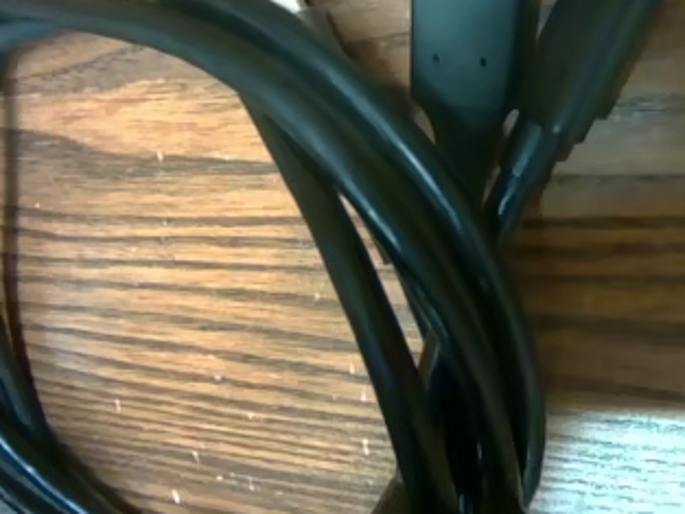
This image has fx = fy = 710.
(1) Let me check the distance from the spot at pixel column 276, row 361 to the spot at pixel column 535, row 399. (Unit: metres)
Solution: approx. 0.052 metres
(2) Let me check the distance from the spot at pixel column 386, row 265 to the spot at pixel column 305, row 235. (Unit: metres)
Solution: approx. 0.015 metres
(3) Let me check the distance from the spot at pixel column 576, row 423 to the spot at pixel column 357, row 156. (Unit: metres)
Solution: approx. 0.052 metres
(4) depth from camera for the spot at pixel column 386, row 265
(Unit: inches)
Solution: approx. 4.3 inches
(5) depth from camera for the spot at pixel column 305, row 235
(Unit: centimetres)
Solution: approx. 11.7 centimetres
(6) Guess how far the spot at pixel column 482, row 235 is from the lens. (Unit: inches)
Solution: approx. 3.4 inches
